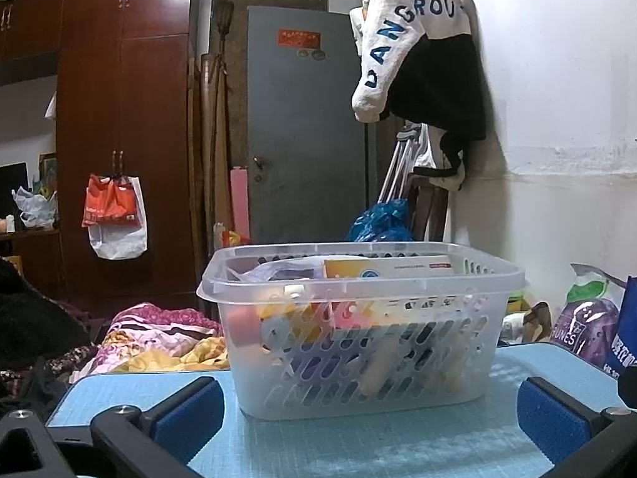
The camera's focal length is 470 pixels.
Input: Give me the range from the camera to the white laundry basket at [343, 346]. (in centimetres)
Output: It's roughly 39.2 cm from the lens.
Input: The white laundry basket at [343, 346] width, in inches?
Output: My estimate is 9.8 in.
